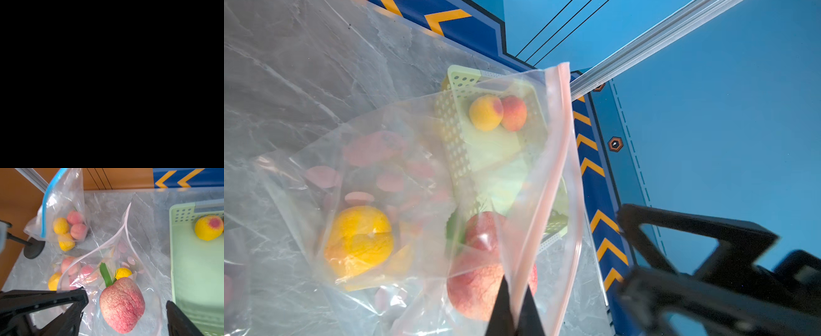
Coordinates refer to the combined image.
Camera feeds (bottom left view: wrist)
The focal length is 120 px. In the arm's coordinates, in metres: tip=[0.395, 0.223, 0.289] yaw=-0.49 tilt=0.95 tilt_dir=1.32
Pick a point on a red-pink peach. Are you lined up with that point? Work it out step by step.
Red-pink peach: pixel (122, 306)
Going straight down, the gripper lands at: (141, 305)
Gap right in the picture: about -0.021 m
Gap up in the picture: about 0.000 m
Picture right, in the arm's axes = (cos(yaw), sin(yaw)) = (cos(-0.49), sin(-0.49)) = (0.882, -0.471)
Picture up, in the arm's axes = (-sin(yaw), cos(yaw)) = (0.471, 0.882)
Move = gap right * picture right + gap up * picture up = -0.021 * (0.882, -0.471) + 0.000 * (0.471, 0.882) = (-0.019, 0.010) m
Goal = tip + move = (0.395, 0.223) + (-0.019, 0.010) = (0.376, 0.233) m
Distance to move = sqrt((-0.019)^2 + 0.010^2) = 0.021 m
Lined up (within 0.02 m)? 0.021 >= 0.02, so no
